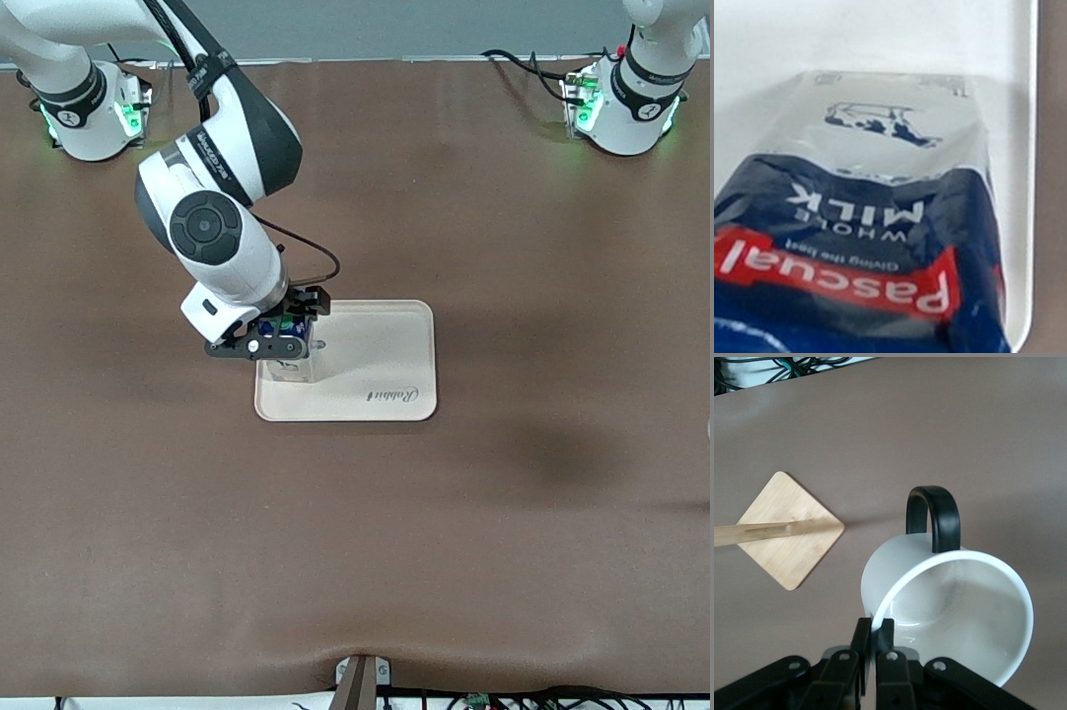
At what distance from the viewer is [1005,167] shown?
1.020ft

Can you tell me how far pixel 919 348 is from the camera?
0.125m

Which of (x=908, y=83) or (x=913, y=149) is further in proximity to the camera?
(x=908, y=83)

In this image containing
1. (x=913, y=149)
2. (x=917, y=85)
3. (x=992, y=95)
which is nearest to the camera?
(x=913, y=149)

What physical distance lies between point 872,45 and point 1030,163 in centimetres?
8.7

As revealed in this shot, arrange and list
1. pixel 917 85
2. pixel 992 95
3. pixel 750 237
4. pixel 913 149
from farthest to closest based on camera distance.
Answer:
pixel 992 95 > pixel 917 85 > pixel 913 149 > pixel 750 237

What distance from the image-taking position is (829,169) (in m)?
0.194

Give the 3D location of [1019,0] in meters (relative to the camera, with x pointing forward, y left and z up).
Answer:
(0.288, -0.053, 0.073)

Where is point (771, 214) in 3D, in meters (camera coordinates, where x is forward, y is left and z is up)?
(0.165, 0.028, -0.009)

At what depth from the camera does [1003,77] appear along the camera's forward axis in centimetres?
29.8

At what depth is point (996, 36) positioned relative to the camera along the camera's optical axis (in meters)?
0.293

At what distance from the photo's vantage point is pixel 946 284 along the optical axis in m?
0.144

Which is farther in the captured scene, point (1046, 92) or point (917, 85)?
point (1046, 92)

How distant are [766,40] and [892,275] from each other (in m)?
0.178

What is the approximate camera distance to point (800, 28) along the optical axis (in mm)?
295

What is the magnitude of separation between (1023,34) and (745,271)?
0.191 metres

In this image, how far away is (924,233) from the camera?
16.4 centimetres

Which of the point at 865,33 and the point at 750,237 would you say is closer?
the point at 750,237

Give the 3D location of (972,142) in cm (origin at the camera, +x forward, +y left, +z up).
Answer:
(22.1, -2.6, 1.1)

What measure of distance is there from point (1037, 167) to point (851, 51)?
9.9 cm

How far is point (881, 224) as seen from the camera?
0.168m

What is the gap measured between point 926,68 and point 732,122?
0.294 feet

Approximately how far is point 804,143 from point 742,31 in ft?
0.362
